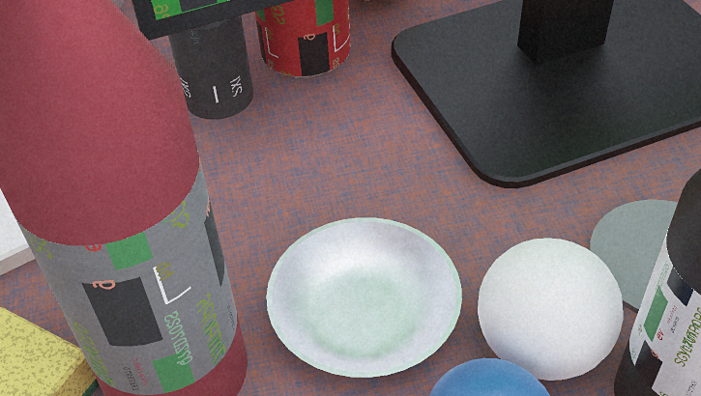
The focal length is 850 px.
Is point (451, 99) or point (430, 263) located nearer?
point (430, 263)

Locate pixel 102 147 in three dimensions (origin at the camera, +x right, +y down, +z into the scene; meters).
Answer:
(-0.084, -0.017, 0.285)

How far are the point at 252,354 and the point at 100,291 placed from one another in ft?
0.448

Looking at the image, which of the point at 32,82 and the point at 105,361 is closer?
the point at 32,82

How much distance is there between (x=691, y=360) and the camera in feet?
1.166

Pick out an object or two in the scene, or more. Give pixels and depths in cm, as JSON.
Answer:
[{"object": "bowl", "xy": [364, 297], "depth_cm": 47.0}, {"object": "ball", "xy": [550, 308], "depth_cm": 39.0}]

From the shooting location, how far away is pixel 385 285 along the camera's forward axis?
475 millimetres

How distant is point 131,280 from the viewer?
0.331 m

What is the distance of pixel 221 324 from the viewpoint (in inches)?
15.48

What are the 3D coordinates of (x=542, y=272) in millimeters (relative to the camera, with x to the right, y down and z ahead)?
(89, 35, 397)

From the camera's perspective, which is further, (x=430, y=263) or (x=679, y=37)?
(x=679, y=37)

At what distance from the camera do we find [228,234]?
0.510m

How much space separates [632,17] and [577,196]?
177mm

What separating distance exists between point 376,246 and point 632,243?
0.478ft

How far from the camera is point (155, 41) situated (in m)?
0.642

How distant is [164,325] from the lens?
359mm

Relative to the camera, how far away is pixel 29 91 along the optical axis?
0.897 feet

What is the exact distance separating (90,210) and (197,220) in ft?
0.174
